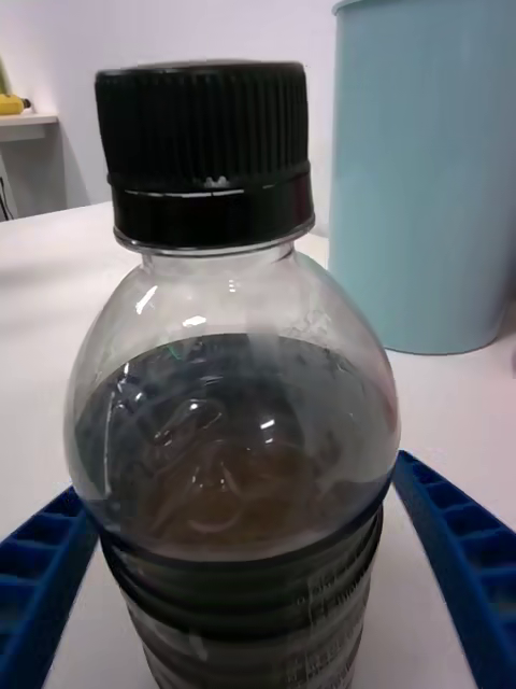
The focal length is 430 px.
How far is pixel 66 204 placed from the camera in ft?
5.11

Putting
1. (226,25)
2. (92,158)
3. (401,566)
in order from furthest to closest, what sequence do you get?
(92,158), (226,25), (401,566)

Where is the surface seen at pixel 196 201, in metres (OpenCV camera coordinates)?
(-0.010, -0.027, 0.077)

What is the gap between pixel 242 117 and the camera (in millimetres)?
72

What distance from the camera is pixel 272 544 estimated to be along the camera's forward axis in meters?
0.08

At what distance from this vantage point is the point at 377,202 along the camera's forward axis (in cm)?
28.3

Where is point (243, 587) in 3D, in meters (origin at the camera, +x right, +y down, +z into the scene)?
(-0.002, 0.048, 0.084)

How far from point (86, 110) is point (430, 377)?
3.797 feet

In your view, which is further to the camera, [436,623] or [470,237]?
[470,237]

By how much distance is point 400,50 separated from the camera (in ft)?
0.76

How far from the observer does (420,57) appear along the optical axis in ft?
0.75

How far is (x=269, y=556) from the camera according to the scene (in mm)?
80

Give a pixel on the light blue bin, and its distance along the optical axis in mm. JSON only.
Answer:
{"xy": [425, 173], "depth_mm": 257}

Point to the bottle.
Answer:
(230,432)

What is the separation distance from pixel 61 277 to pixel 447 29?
42.3cm

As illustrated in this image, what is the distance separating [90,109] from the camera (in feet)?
3.50

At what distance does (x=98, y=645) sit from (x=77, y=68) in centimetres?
124.6

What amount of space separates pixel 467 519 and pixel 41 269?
1.708ft

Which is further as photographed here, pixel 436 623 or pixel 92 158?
pixel 92 158
